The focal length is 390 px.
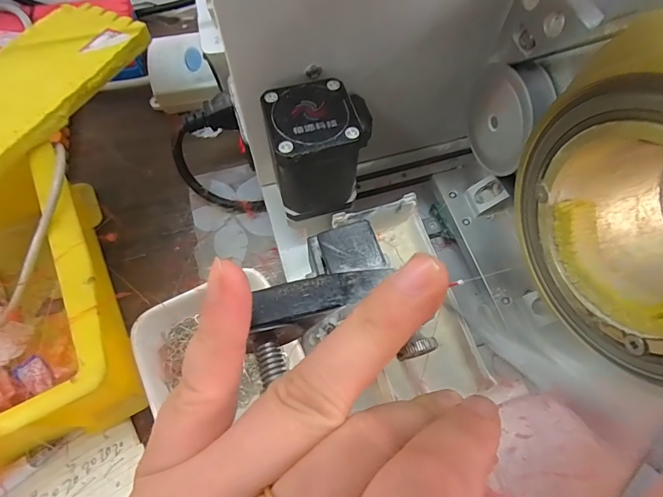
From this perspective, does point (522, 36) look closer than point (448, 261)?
Yes

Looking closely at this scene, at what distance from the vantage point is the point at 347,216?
0.223m

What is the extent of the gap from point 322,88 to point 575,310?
144 millimetres

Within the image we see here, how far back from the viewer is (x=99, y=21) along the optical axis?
249 millimetres

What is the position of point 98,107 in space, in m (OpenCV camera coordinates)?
(-0.193, -0.116, 0.324)

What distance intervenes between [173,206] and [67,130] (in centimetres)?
11.5

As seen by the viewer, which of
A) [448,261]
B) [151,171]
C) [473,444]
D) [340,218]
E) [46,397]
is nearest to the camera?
[473,444]

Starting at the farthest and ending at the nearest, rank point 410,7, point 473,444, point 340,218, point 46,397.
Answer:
point 340,218, point 410,7, point 46,397, point 473,444

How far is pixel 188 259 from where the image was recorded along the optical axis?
0.270 metres

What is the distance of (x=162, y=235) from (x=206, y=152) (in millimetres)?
77

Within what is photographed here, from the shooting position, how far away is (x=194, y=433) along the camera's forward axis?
9.5cm

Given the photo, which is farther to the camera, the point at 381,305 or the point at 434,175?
the point at 434,175

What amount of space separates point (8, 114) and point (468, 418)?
0.263 m

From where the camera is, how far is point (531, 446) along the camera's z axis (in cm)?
22.3

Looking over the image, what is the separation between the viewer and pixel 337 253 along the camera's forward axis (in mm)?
137

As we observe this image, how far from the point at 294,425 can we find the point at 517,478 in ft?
0.621

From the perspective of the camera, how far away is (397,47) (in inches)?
7.83

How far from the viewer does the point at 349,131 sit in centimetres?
18.0

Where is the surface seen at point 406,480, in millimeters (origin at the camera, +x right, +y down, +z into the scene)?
(15, 45, 76)

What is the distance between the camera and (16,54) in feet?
0.761

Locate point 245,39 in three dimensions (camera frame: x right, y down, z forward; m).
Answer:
(-0.037, -0.091, 0.170)

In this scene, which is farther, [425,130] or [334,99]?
[425,130]

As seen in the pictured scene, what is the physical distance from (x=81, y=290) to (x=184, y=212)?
0.380ft
